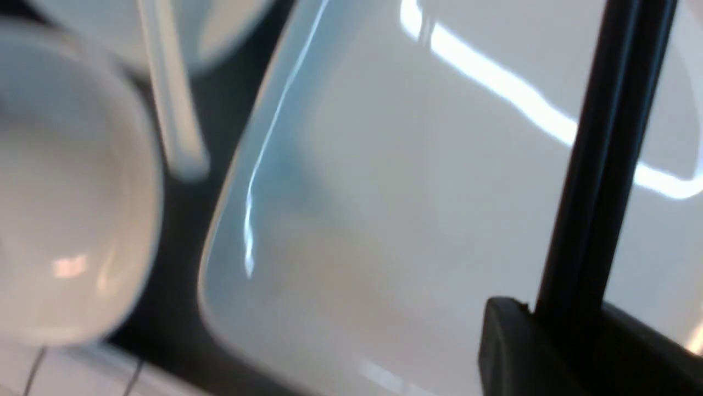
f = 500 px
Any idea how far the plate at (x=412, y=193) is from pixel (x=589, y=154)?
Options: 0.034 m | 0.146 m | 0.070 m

0.146 m

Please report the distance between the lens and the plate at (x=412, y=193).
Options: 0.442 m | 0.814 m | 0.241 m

0.241 m

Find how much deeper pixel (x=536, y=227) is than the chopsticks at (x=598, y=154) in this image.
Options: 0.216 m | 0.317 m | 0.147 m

0.147 m

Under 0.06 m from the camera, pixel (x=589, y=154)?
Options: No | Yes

No

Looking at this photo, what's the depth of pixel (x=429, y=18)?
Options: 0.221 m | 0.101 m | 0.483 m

0.221 m

